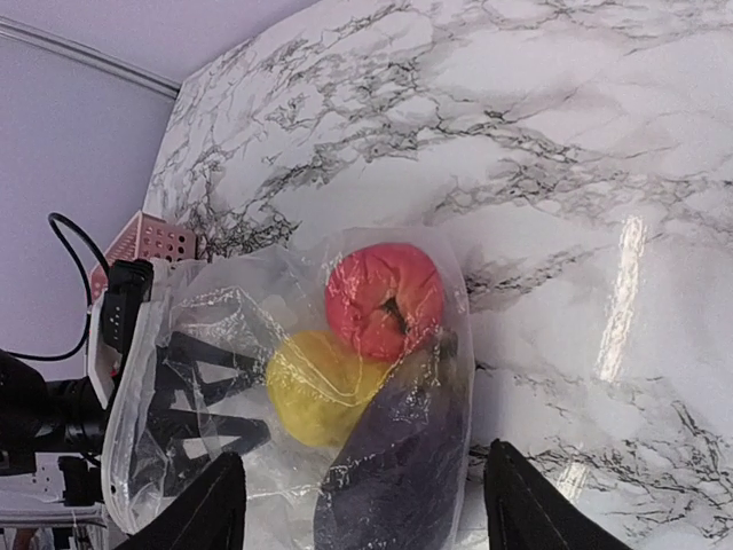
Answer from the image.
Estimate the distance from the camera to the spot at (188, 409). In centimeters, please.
20.5 centimeters.
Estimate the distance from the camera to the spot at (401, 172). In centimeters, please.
26.9 centimeters.
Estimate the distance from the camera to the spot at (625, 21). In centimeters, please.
16.8 centimeters.
